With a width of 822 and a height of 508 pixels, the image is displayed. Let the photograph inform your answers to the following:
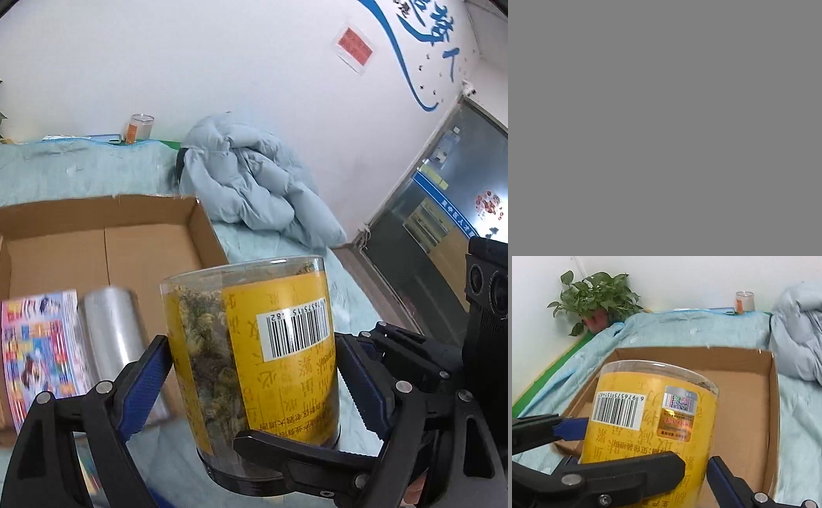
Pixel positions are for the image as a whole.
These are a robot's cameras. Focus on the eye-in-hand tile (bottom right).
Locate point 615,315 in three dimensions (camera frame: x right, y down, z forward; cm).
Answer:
(-29.4, -40.2, 107.3)

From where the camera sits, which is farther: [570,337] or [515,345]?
[570,337]

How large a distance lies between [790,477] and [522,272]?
1.27m

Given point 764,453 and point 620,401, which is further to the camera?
point 764,453

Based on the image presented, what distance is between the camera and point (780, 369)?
462 millimetres

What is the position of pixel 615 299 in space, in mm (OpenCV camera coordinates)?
(-270, -468, 989)

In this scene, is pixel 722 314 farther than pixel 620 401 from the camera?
Yes

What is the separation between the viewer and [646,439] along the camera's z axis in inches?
3.56

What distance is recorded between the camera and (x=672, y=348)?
54.8cm

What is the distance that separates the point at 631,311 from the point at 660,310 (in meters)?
0.17

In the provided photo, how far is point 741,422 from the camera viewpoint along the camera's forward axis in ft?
1.24

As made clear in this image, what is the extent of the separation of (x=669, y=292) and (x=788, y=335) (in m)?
0.73

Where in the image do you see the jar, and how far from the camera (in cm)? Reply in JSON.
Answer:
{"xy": [653, 438], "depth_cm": 9.1}

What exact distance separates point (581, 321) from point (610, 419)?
1.22 m

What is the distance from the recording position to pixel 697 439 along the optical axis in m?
0.10

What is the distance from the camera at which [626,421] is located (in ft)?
0.30

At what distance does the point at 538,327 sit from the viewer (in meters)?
0.85

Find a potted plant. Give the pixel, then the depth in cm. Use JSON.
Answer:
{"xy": [599, 296], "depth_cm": 89.0}

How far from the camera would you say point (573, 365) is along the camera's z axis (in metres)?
0.72
